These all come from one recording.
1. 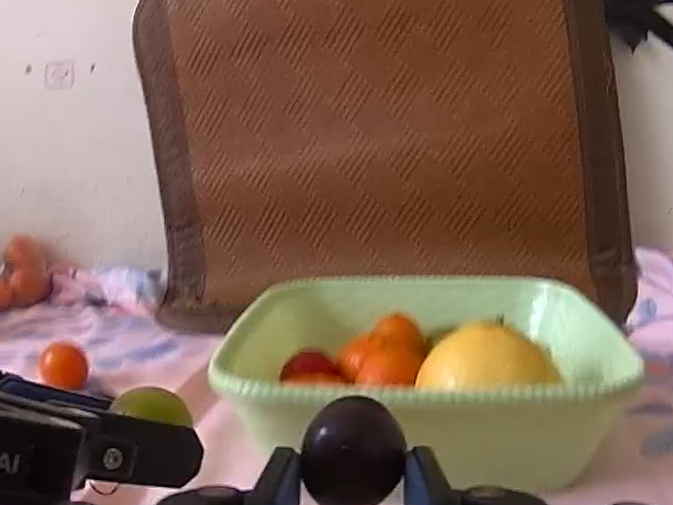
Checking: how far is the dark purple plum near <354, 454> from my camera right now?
~14 cm
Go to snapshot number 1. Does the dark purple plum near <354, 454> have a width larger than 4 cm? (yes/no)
no
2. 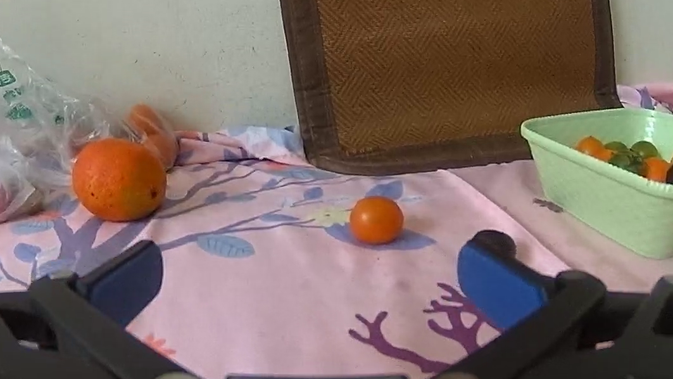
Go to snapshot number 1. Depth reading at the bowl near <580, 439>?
~24 cm
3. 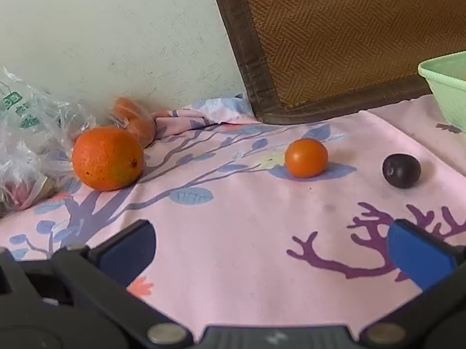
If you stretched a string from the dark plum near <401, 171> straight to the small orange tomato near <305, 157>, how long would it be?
~7 cm
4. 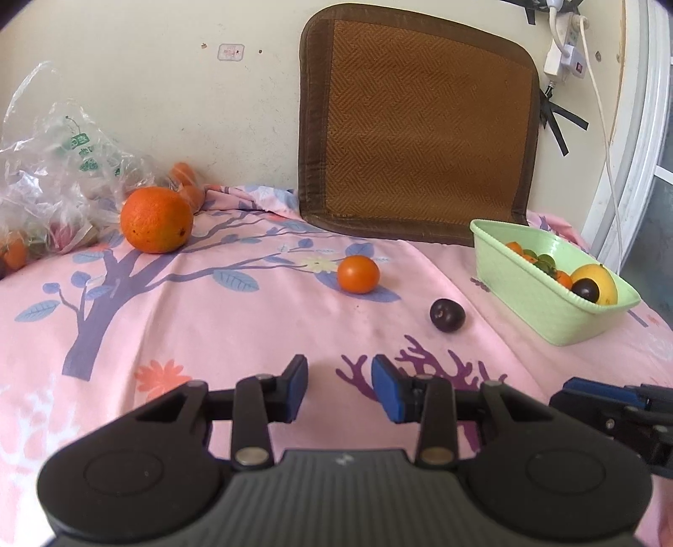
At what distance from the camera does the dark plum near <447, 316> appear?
~21 cm
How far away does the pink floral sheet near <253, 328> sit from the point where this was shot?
~19 cm
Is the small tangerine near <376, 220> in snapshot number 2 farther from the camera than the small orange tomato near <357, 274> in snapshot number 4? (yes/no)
yes
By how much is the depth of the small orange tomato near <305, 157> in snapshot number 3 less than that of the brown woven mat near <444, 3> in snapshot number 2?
20 cm
